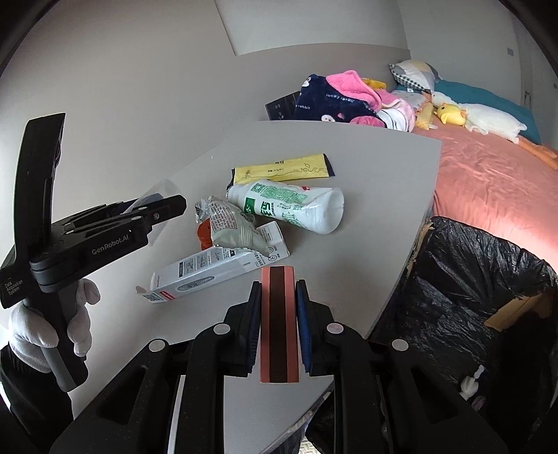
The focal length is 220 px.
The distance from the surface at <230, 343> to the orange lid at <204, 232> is 16.0 centimetres.
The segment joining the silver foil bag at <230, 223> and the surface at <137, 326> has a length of 16.9 centimetres.
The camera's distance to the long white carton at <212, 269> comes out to 18.6 centimetres.
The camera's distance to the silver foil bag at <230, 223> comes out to 17.0 centimetres.
